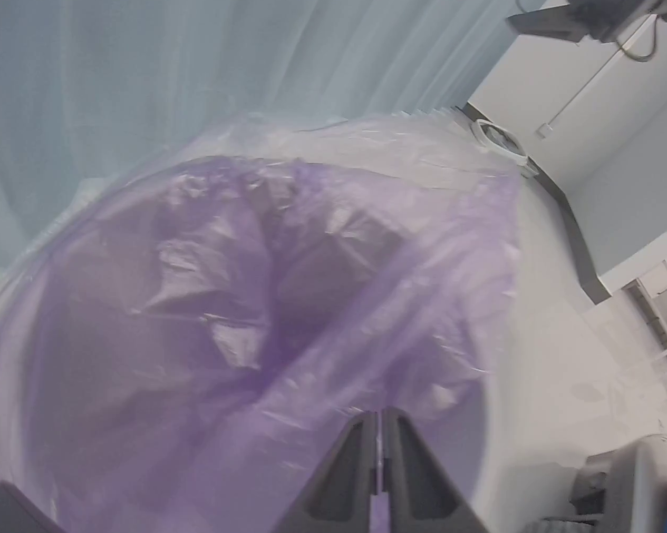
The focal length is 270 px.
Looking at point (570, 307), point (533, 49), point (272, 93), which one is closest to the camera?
point (272, 93)

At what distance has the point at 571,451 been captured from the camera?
0.399 m

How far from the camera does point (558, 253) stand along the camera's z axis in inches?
37.87

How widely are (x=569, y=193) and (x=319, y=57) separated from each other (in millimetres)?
1973

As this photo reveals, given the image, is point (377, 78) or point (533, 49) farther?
point (533, 49)

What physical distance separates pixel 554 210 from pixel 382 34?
1.554 m

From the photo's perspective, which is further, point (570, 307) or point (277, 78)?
point (570, 307)

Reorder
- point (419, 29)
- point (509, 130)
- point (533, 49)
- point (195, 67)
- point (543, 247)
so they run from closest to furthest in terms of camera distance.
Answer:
1. point (195, 67)
2. point (419, 29)
3. point (543, 247)
4. point (533, 49)
5. point (509, 130)

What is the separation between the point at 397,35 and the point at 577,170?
174.2 centimetres

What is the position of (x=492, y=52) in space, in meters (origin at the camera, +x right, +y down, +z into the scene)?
(0.789, -1.137, 1.049)

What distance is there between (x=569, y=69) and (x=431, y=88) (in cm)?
117.0

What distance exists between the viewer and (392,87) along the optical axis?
2.242ft

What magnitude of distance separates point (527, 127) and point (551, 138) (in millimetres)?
182

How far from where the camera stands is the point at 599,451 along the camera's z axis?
0.424 m

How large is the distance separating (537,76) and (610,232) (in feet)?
3.568

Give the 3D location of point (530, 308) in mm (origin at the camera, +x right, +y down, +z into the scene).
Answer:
(531, 116, 621)

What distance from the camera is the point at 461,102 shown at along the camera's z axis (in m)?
1.439

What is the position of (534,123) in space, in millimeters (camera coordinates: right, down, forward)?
(1289, -963, 1370)

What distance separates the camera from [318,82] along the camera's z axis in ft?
1.634

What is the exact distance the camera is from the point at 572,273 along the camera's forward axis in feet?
3.062

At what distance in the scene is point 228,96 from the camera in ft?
1.236

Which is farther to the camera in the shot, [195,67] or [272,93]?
[272,93]

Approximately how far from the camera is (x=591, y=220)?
1.080 metres
